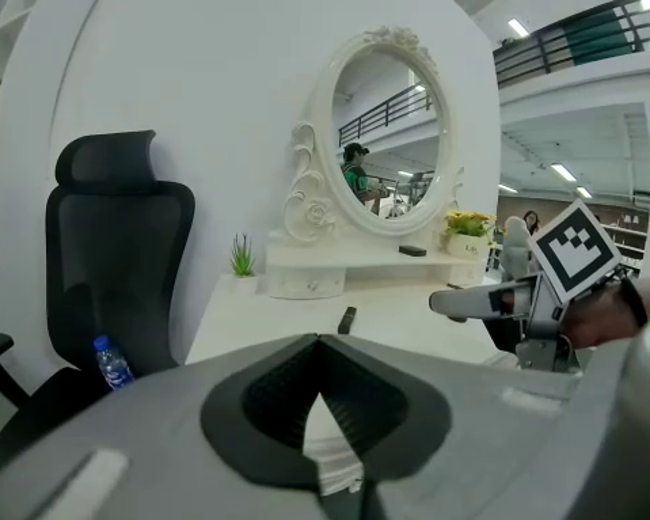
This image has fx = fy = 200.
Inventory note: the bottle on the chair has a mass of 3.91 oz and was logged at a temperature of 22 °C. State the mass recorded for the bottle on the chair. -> The bottle's recorded mass is 3.91 oz.
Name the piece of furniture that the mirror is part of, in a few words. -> A white dressing table
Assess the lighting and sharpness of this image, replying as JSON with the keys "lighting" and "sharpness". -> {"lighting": "bright indoor light", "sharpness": "slightly soft"}
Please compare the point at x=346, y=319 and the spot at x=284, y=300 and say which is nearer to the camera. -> The point at x=346, y=319
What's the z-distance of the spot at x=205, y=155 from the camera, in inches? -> 19.0 in
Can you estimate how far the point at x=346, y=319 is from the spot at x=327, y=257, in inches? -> 6.6 in
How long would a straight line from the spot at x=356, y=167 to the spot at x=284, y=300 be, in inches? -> 17.0 in
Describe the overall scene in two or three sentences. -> A white dressing table with an ornate oval mirror stands against a white wall, with a black mesh office chair to its left. Small dark objects and potted plants sit on the table, and a gripper with a black-and-white square marker reaches in from the right. Behind it on the right is a large indoor space with an upper-level railing and ceiling lights.
